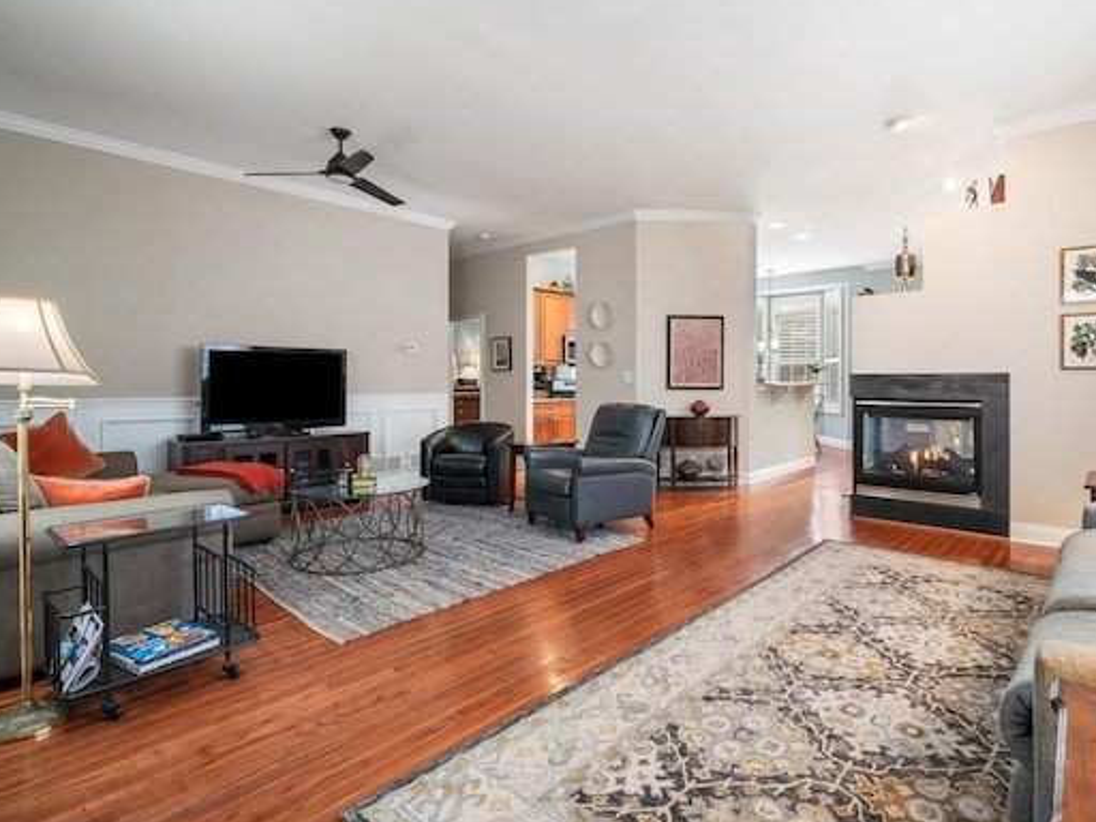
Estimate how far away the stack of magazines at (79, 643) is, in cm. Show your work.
Opposite edges: (84, 603), (75, 693)
Actual span ≈ 30.1 cm
Span in the image = √((84 − 75)² + (693 − 603)²) = 90 px
Focal length ≈ 590 px
Distance from the camera = focal length × actual span / span in the image = 590 × 30.1 / 90 = 197.3 cm
